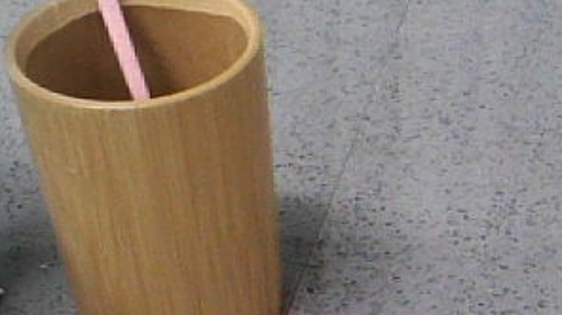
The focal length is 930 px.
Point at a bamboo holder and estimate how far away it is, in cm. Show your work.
Location: (156, 186)
Opposite edges: (50, 209), (270, 148)
Apparent span = √((270 − 50)² + (209 − 148)²) = 228 px
Physical span ≈ 7.6 cm
Depth = focal length × physical span ÷ apparent span = 930 × 7.6 ÷ 228 = 31.0 cm
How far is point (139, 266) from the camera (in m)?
0.317
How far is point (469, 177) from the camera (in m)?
0.453
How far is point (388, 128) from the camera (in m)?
0.484
